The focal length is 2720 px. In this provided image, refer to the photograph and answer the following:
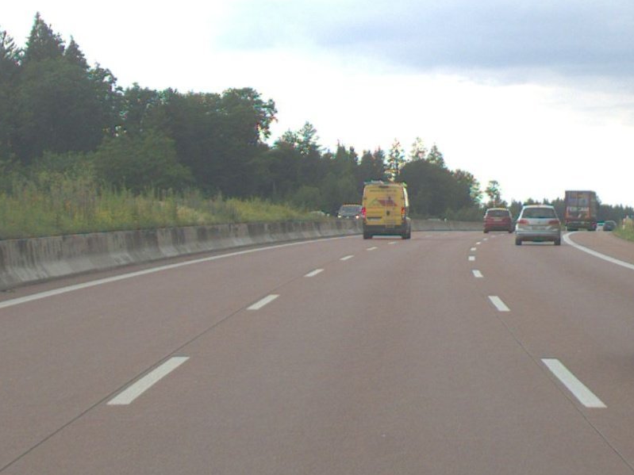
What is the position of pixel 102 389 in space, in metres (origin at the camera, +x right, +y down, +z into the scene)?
(-1.67, 1.18, 21.26)

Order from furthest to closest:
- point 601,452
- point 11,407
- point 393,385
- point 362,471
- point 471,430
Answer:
point 393,385 > point 11,407 > point 471,430 > point 601,452 > point 362,471

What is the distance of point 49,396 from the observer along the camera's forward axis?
797 inches

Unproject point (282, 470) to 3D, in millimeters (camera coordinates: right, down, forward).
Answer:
(-187, 1285, 15092)

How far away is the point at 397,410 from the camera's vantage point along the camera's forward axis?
63.5 feet

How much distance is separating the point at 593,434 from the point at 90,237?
3802 centimetres

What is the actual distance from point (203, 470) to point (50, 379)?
298 inches

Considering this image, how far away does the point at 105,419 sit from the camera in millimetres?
18483

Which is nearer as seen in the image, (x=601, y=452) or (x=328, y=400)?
(x=601, y=452)

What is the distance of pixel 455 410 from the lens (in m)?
19.3

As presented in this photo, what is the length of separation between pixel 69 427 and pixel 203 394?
2.85 m

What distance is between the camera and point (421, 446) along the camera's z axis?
54.6 ft

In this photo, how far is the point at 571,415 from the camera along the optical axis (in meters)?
19.0

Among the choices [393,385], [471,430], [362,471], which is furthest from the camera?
[393,385]

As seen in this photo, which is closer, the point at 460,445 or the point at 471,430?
the point at 460,445

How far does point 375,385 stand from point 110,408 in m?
3.05

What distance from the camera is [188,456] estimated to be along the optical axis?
51.8 feet

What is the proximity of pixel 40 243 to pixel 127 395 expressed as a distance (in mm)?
28139

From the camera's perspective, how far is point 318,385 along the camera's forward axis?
855 inches

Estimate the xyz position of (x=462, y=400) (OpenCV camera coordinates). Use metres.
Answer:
(1.08, 1.21, 20.19)

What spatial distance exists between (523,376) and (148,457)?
7.76 meters

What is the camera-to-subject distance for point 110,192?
60.9m
